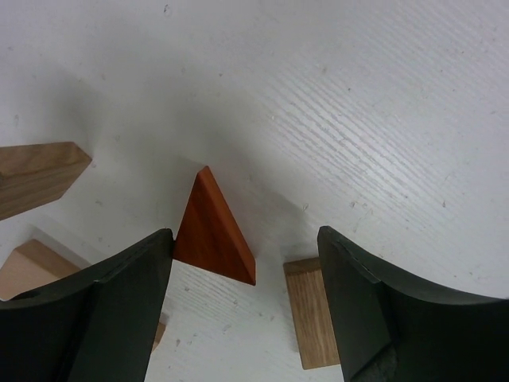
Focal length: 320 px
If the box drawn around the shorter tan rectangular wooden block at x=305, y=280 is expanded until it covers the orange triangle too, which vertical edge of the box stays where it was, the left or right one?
right

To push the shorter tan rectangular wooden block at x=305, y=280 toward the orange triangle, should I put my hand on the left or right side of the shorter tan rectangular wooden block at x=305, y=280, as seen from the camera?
right

